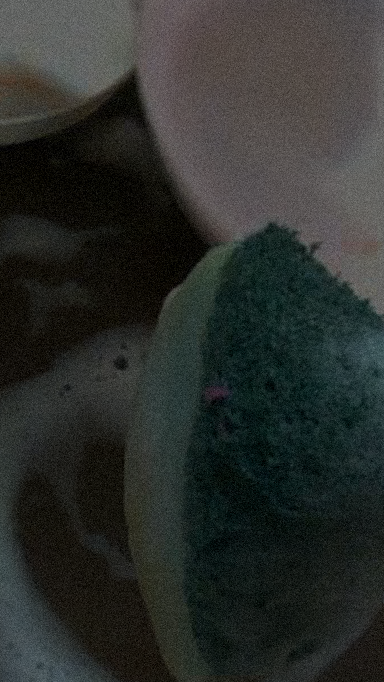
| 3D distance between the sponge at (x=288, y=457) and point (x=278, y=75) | 0.245 m |
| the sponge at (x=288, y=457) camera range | 0.077 m |
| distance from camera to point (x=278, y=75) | 0.294 m |
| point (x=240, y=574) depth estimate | 0.080 m |
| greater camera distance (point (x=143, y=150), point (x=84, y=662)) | point (x=143, y=150) |
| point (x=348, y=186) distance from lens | 0.285 m |
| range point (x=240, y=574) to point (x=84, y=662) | 0.148 m |
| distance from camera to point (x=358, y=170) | 0.290 m |
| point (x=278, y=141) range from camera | 0.281 m |
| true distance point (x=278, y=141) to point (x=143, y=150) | 0.060 m |
